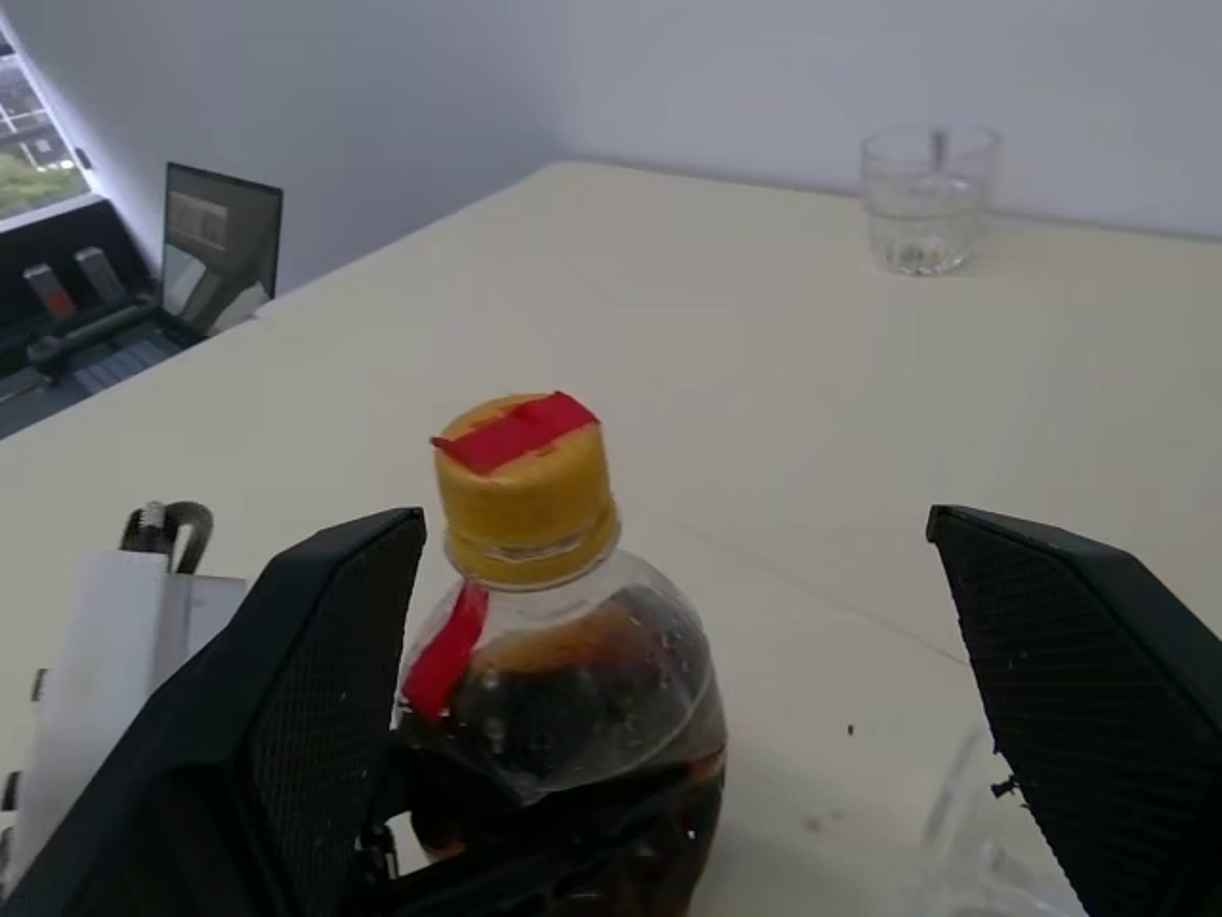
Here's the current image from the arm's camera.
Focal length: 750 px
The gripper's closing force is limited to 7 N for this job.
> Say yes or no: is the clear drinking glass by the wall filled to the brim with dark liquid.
No, the glass by the wall has no dark liquid in it.
> To pick up the yellow cap seen at <520, 480>, how wide is it across in cm? No need to be exact.
3cm
> Estimate depth: the yellow cap seen at <520, 480>. [cm] No need to be exact.
11cm
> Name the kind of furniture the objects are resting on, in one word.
Table
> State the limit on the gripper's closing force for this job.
The closing force is limited to 7 N.
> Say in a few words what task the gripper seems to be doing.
Grasping a bottle
